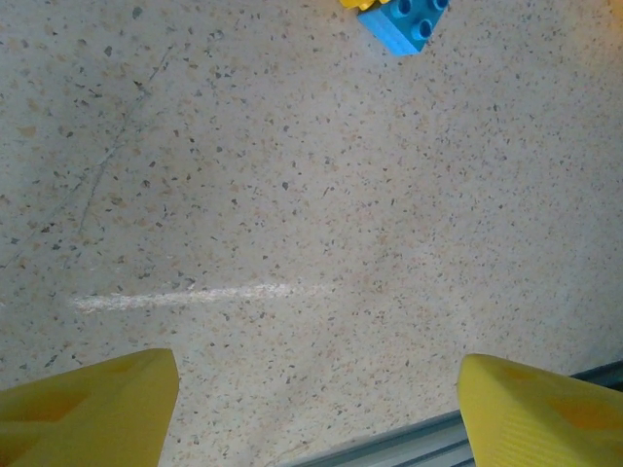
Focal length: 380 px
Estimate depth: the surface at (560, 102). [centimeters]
27.8 cm

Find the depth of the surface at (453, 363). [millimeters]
316 mm

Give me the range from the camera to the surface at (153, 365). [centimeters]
8.1 cm

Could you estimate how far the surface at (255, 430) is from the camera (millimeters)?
239 mm

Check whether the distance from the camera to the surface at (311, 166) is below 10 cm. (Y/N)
N

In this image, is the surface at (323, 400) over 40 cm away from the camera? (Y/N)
N

